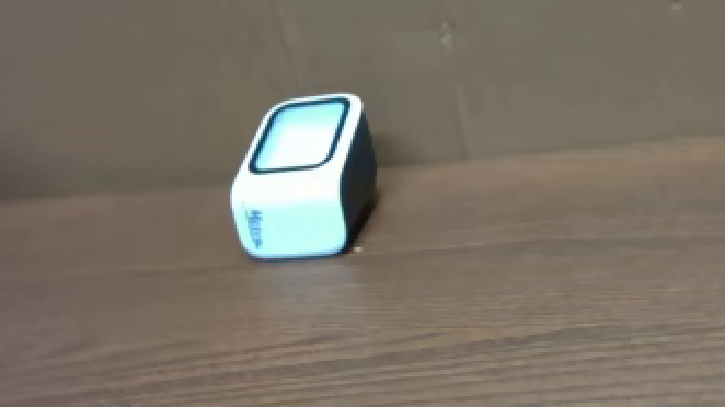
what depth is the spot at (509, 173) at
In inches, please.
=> 23.7 inches
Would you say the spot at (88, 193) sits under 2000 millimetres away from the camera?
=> yes
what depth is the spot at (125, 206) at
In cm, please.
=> 76.4 centimetres
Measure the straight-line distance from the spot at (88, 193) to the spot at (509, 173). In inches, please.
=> 18.8 inches
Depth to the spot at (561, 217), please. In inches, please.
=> 20.0 inches
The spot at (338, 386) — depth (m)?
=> 0.410 metres
